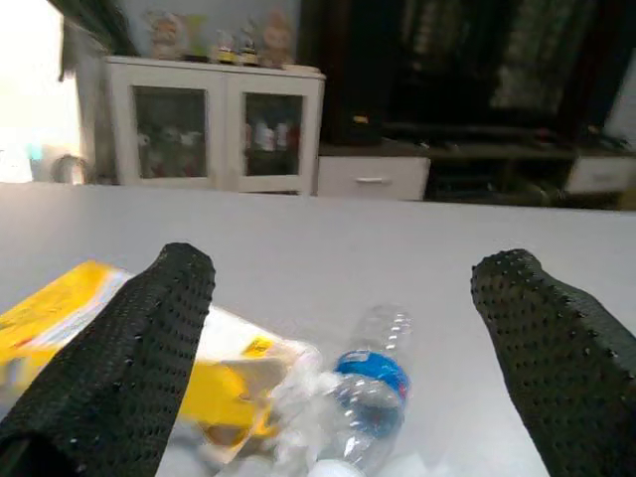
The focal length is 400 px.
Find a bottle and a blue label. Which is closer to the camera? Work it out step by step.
Bottle: pixel (365, 417), depth: about 23.5 cm
Blue label: pixel (372, 365), depth: about 26.8 cm
Depths: 23.5 < 26.8
Closer to the camera: bottle
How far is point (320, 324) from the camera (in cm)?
35.3
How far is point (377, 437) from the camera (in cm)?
23.0
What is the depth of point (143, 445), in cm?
6.5
